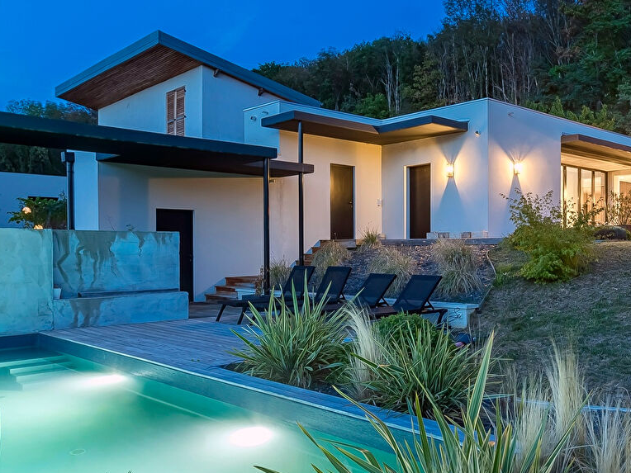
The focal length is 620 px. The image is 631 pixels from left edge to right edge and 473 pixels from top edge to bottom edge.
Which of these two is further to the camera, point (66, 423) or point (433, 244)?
point (433, 244)

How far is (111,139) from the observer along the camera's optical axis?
10.6 metres

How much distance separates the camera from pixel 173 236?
11.2 metres

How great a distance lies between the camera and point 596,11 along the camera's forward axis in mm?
29326

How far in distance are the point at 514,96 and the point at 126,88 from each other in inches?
793

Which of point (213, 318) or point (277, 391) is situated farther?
point (213, 318)

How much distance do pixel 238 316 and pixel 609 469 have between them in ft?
28.4

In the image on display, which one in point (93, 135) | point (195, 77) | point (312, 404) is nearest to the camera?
point (312, 404)

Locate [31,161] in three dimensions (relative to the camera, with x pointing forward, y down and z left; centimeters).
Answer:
(3009, -325, 1217)

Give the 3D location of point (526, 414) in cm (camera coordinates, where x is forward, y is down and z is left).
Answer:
(283, 86, -102)

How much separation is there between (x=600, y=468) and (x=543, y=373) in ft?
9.12

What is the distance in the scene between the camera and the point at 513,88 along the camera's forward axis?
1205 inches

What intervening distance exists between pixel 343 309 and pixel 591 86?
26.1 m

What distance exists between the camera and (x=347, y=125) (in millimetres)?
13495

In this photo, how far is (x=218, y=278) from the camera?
573 inches

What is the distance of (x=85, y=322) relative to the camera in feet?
33.0

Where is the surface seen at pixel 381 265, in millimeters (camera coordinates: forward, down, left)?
(11605, 549, -1291)

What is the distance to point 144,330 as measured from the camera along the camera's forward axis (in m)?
9.33

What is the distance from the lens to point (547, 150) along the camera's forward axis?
14545mm

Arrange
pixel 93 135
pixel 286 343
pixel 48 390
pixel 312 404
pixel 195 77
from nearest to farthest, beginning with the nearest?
pixel 312 404 → pixel 286 343 → pixel 48 390 → pixel 93 135 → pixel 195 77

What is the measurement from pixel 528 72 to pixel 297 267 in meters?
24.4

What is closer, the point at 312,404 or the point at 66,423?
the point at 312,404

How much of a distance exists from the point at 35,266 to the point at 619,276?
8510mm
